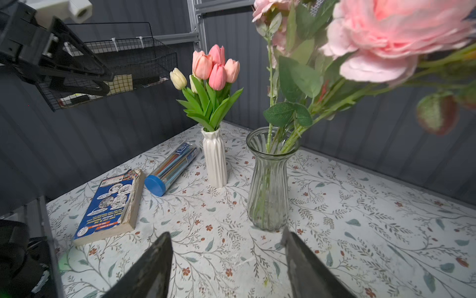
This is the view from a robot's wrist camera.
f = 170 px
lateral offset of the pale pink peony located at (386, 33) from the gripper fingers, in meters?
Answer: Right: 0.088 m
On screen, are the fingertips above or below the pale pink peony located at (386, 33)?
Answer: Below
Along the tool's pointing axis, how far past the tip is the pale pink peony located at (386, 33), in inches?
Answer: ~2.0 in
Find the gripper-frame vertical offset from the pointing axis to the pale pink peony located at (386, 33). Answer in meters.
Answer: Up: 0.099 m
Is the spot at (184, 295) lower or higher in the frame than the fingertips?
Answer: Lower
